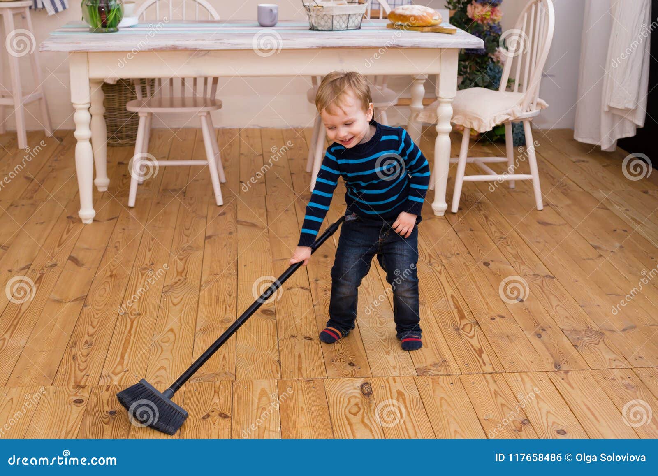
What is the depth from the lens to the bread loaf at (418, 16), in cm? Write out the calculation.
Edges: (387, 16), (442, 16)
Physical size parallel to the image plane: about 20.4 cm
Size in pixels = 442 - 387 = 55 px
Focal length: about 700 px
Depth = focal length * physical size / size in pixels = 700 * 20.4 / 55 = 259.6 cm
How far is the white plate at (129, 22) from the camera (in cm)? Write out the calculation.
Edges: (119, 23), (138, 21)
Physical size parallel to the image plane: about 7.4 cm
Size in pixels = sqrt((138 - 119)^2 + (23 - 21)^2) = 19 px
Depth = focal length * physical size / size in pixels = 700 * 7.4 / 19 = 272.6 cm
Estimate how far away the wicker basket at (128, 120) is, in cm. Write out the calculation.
Edges: (127, 78), (127, 145)
Physical size parallel to the image plane: about 35.1 cm
Size in pixels = 145 - 78 = 67 px
Depth = focal length * physical size / size in pixels = 700 * 35.1 / 67 = 366.7 cm
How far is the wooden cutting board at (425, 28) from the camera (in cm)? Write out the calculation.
Edges: (386, 25), (456, 30)
Physical size parallel to the image plane: about 26.1 cm
Size in pixels = sqrt((456 - 386)^2 + (30 - 25)^2) = 70 px
Depth = focal length * physical size / size in pixels = 700 * 26.1 / 70 = 261.0 cm
